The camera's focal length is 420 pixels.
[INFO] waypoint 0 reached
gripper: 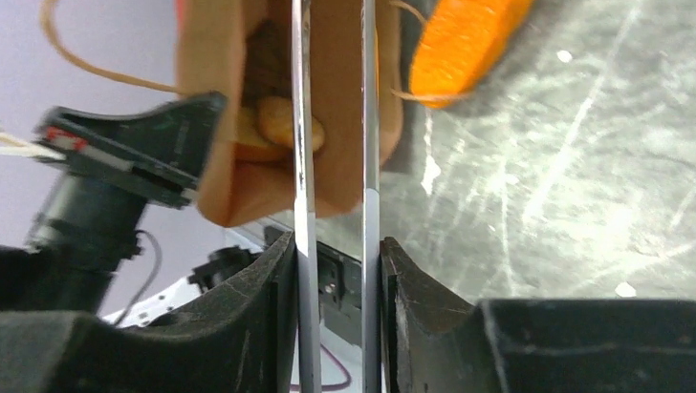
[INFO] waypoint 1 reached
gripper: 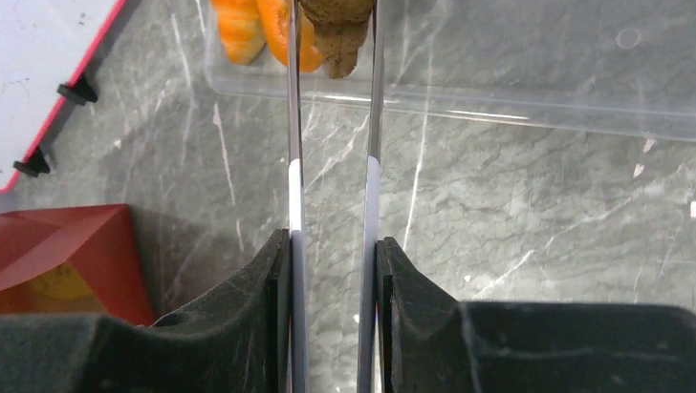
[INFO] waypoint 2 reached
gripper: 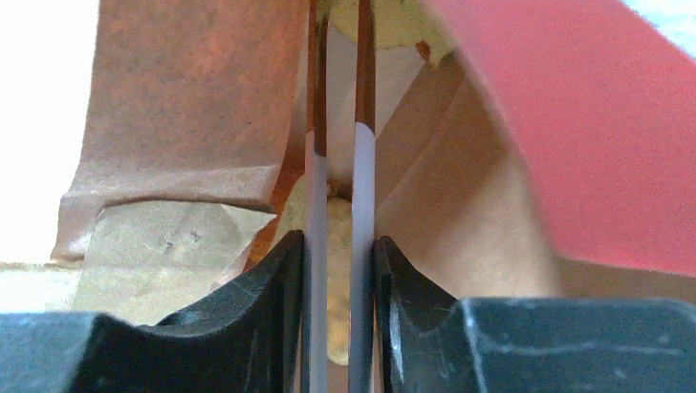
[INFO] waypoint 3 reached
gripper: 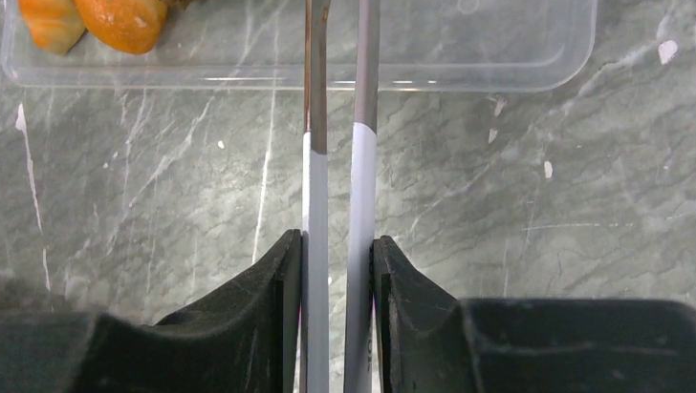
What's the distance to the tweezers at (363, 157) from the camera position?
14.4 centimetres

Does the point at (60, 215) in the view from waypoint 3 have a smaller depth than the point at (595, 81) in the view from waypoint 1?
Nope

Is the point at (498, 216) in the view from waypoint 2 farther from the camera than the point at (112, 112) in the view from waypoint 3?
Nope

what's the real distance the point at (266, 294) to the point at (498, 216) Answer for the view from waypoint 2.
17.0 centimetres

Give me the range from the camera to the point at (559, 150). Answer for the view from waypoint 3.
20.0 centimetres

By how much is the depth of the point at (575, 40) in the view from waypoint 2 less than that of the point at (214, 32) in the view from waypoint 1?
19.7 centimetres

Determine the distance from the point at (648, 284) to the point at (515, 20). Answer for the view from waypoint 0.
18.9 centimetres

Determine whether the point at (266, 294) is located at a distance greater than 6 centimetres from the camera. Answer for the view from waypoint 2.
Yep

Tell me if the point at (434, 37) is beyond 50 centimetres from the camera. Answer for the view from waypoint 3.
Nope

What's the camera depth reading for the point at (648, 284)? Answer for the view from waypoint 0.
25.5 centimetres

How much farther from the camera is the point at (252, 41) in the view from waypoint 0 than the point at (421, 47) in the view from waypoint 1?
21.6 centimetres

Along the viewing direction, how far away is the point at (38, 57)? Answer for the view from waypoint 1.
46.3 centimetres

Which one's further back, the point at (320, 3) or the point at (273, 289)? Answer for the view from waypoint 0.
The point at (320, 3)

